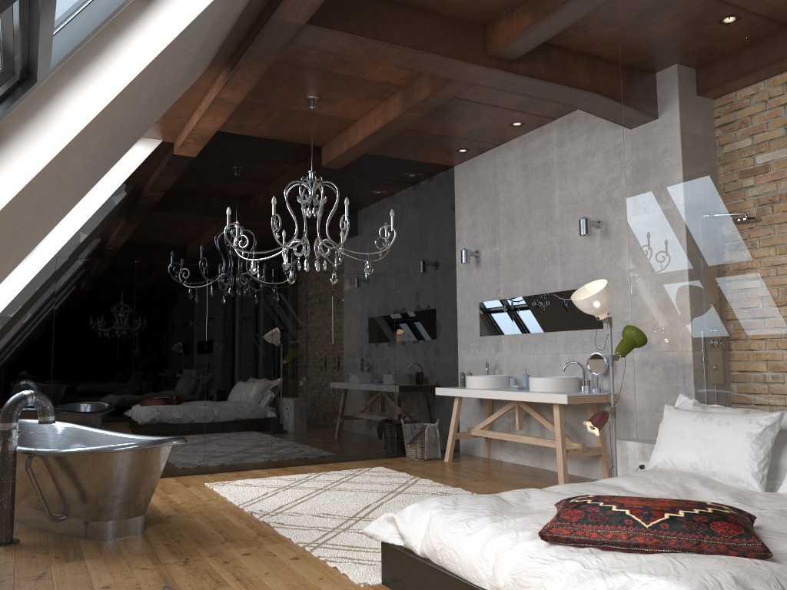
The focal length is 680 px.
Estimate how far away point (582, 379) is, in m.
5.965
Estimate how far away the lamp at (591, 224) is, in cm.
599.0
